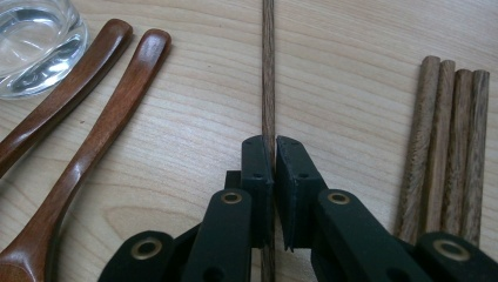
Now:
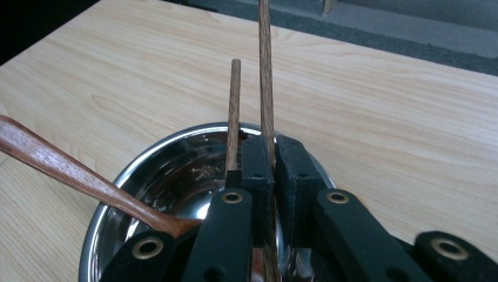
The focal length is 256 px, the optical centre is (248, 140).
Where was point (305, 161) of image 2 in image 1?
on the gripper
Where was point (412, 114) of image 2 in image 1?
out of view
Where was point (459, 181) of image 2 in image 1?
out of view
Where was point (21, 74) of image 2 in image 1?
out of view
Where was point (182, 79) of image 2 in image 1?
out of view
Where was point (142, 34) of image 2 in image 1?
out of view
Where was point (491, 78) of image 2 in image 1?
out of view
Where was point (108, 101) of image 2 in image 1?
out of view
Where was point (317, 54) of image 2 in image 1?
out of view
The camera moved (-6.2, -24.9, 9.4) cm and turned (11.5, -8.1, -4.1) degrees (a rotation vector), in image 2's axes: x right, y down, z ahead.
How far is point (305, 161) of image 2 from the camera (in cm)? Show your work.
Same point in image 1: it moves with the camera, so can't triangulate
Depth ≈ 8.7 cm
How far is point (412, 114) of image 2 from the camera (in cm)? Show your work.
Same point in image 1: out of view, so can't triangulate
Depth ≈ 21.5 cm
